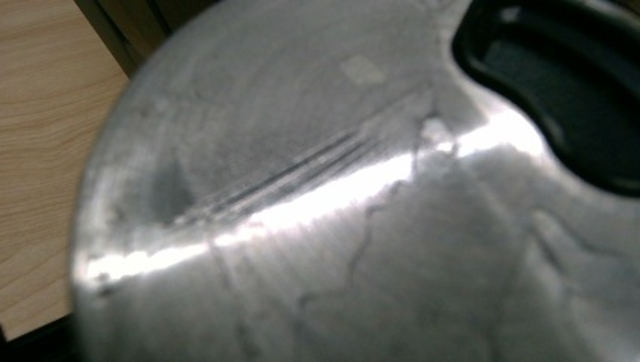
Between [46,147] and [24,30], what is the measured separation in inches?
3.30

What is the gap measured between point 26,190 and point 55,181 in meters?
0.01

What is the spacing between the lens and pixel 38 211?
14.1 centimetres

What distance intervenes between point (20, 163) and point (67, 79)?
0.05 meters

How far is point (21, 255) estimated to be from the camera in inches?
5.18

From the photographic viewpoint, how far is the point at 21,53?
18.1 cm

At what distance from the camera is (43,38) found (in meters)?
0.18

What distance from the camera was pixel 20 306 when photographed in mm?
122

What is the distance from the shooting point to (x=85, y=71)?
17.8 cm

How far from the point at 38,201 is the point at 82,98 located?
2.30 inches

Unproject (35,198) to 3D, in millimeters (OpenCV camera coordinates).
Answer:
(-126, 8, 144)

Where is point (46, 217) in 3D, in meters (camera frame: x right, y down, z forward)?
(-0.118, 0.016, 0.140)

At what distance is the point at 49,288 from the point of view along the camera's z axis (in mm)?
125

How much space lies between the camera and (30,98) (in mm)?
169

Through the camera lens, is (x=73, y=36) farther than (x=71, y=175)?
Yes
